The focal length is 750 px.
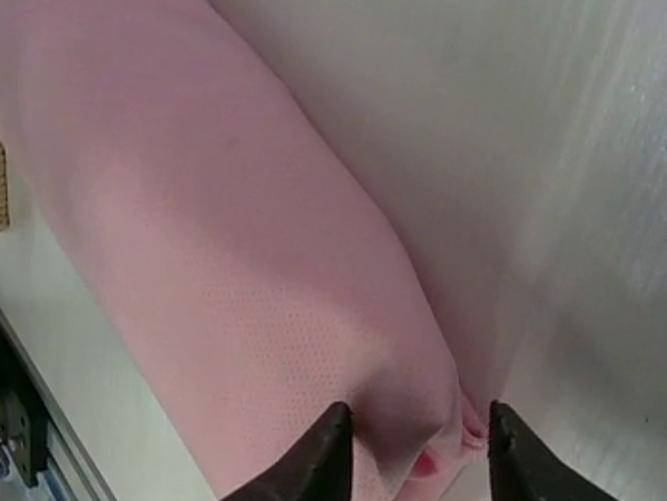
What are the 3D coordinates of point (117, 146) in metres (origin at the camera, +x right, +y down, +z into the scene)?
(-0.051, -0.025, 0.191)

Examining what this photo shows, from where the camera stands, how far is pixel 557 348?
147 millimetres

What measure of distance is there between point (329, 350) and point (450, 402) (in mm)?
27

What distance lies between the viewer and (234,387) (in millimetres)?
171

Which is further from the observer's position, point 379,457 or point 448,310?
point 448,310

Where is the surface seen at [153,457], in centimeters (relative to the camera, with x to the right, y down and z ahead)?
(-7.9, 9.3, 33.7)

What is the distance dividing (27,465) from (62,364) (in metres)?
0.099

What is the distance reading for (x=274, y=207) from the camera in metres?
0.171

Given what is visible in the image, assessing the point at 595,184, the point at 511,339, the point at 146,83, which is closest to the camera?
the point at 595,184

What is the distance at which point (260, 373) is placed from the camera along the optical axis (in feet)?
0.538

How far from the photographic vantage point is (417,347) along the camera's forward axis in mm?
149

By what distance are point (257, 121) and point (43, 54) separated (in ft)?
0.208

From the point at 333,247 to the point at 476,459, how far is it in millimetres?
59

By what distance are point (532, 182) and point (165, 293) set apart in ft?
0.295

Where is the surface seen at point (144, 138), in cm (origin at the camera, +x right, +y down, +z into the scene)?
(-4.4, -2.6, 18.9)

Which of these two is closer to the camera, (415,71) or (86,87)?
(415,71)

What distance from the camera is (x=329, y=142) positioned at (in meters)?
0.198

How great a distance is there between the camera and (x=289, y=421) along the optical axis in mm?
161

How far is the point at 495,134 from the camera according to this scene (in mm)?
152

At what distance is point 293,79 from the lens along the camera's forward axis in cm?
20.7

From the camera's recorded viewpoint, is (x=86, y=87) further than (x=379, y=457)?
Yes

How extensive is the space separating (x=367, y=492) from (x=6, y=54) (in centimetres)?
15.4

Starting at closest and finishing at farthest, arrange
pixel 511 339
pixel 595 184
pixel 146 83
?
pixel 595 184 → pixel 511 339 → pixel 146 83
